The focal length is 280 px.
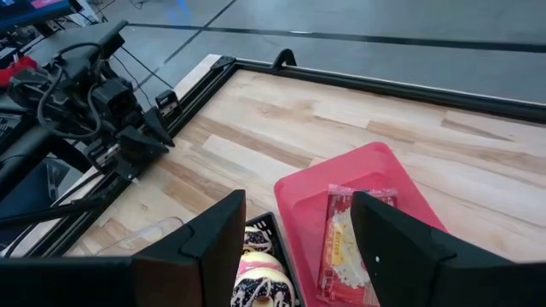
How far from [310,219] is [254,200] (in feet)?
0.372

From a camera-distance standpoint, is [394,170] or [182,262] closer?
[182,262]

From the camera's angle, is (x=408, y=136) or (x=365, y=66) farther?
(x=365, y=66)

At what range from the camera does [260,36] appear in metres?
2.786

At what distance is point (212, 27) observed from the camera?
10.470 feet

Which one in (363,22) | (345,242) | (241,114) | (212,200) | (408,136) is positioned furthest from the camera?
(363,22)

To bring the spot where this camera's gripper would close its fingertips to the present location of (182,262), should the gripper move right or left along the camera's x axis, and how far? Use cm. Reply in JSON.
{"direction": "left", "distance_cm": 2.8}

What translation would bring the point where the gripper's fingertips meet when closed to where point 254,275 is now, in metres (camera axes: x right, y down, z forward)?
(-0.034, 0.131, 0.234)

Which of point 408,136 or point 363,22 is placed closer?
point 408,136

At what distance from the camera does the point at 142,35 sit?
3570 millimetres

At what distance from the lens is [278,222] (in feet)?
1.533

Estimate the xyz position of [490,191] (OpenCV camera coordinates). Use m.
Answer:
(0.311, 0.053, 0.393)

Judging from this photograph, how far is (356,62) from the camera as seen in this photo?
81.68 inches

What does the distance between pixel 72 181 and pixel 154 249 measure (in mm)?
1790

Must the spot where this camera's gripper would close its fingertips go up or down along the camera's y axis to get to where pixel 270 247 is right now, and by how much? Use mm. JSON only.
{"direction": "down", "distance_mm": 118}

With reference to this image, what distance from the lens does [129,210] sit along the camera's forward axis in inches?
23.89

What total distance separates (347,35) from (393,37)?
0.380m

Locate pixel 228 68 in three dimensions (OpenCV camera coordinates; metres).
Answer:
(-0.131, -0.250, 0.805)

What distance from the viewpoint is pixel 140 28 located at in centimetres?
378.8

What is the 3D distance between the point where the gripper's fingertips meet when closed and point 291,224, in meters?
0.355

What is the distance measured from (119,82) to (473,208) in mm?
578

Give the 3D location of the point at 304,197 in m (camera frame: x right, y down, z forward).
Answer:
(0.055, 0.074, 0.482)

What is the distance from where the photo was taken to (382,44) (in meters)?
2.116

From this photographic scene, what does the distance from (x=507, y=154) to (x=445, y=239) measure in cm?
46.9

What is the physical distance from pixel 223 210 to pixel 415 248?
0.053 m

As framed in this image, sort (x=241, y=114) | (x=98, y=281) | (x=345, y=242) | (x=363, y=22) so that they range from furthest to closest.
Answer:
(x=363, y=22) → (x=241, y=114) → (x=345, y=242) → (x=98, y=281)

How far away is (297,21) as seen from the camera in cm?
274.9
